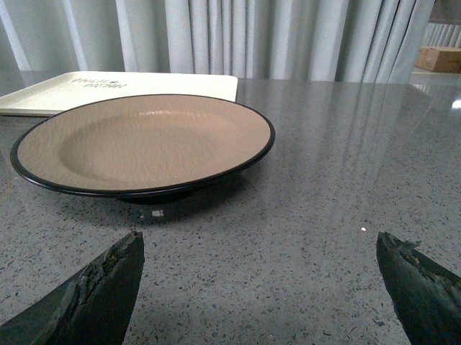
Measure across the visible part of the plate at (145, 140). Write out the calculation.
Real size ≈ 20.2 cm
Edge pixels: (12, 148), (271, 148)
Apparent size = 271 - 12 = 259 px
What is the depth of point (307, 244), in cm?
20.6
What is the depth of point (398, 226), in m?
0.23
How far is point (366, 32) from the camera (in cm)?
63.2
